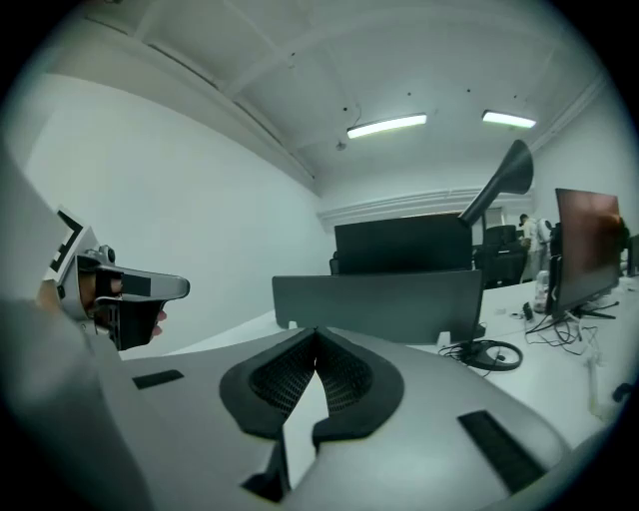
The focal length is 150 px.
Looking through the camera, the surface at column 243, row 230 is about one hundred fifty-four centimetres away.
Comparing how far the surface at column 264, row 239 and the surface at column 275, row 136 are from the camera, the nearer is the surface at column 264, row 239.
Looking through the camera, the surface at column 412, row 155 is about two hundred sixty centimetres away.
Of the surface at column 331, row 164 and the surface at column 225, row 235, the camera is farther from the surface at column 331, row 164.
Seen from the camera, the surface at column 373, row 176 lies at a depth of three hundred two centimetres.
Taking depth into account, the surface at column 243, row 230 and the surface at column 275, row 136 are two hundred four centimetres apart.
